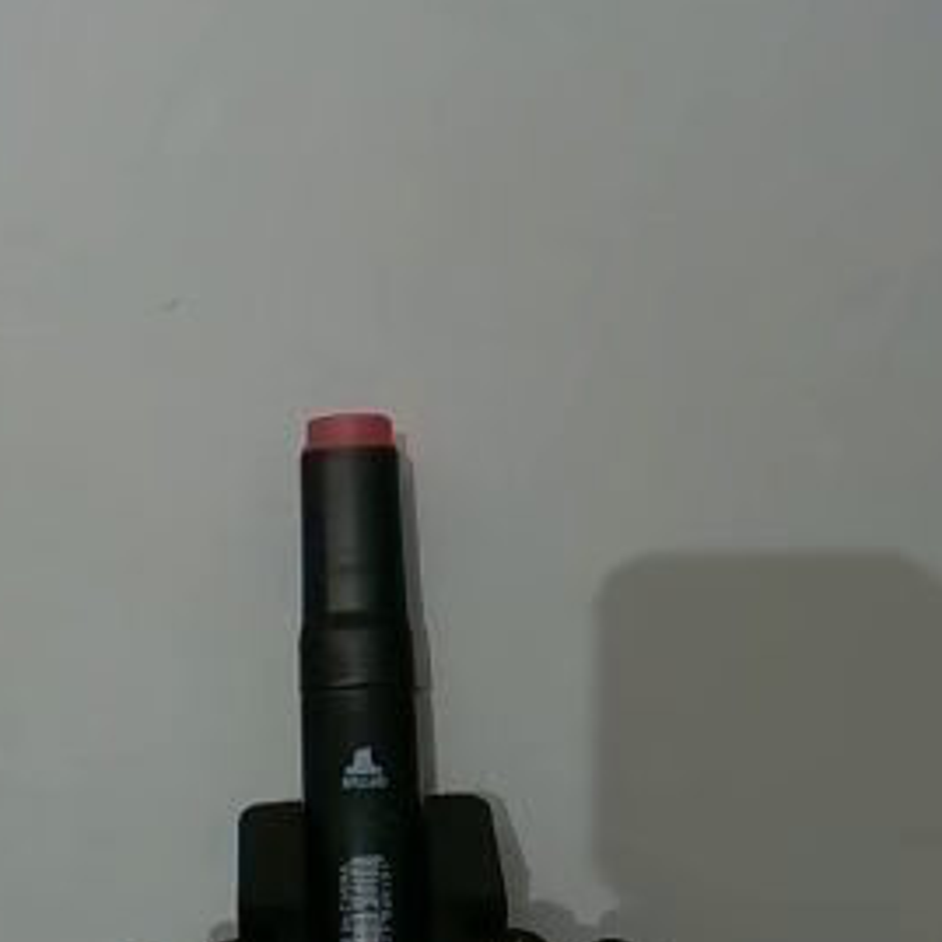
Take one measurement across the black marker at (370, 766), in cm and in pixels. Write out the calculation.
Physical span ≈ 1.2 cm
Edge pixels: (305, 769), (417, 765)
Span in the image = √((417 - 305)² + (769 - 765)²) = 112 px
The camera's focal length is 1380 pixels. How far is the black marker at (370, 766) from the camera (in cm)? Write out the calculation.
Depth = focal length × physical span / span in the image = 1380 × 1.2 / 112 = 14.8 cm
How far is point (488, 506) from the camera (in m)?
0.19
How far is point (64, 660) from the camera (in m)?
0.19
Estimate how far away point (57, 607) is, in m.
0.19
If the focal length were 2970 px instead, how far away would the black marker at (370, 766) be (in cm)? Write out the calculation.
Depth = focal length × physical span / span in the image = 2970 × 1.2 / 112 = 31.8 cm
